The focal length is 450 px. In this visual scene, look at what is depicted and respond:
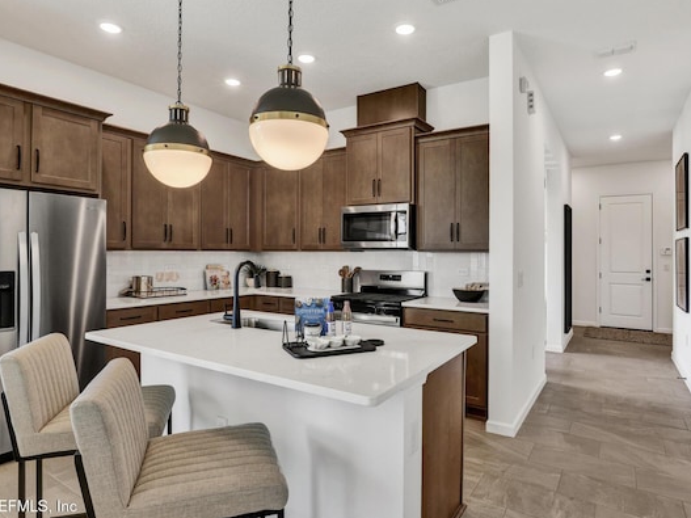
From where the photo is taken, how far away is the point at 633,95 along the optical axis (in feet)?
14.5

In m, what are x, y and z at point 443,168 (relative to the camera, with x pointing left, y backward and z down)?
(-0.88, -3.98, -0.81)

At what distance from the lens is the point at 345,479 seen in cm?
180

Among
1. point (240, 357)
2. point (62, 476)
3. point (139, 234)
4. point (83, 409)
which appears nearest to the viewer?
point (83, 409)

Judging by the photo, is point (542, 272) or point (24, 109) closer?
point (24, 109)

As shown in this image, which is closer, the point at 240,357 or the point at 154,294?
the point at 240,357

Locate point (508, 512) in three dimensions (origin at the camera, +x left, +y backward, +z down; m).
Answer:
(-0.84, -2.32, 1.30)

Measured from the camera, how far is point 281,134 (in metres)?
1.80

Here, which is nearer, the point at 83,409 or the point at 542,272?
the point at 83,409

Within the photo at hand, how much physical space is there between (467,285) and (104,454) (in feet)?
11.1

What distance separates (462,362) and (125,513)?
1608mm

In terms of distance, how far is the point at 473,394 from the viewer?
3.53 meters

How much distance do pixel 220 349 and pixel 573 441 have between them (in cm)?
262

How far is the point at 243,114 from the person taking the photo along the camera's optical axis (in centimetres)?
532

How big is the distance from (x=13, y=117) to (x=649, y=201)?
27.7ft

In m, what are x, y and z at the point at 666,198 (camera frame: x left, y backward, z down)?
(-5.21, -7.19, -0.98)

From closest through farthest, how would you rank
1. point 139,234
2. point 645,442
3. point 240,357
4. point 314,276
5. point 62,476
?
point 240,357 < point 62,476 < point 645,442 < point 139,234 < point 314,276

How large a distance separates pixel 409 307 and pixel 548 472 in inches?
62.1

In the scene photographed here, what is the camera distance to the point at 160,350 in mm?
1959

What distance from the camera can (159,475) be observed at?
4.63 feet

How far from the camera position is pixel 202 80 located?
4.26 m

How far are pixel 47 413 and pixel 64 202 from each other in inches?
69.9

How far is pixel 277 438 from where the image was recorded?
2.03m
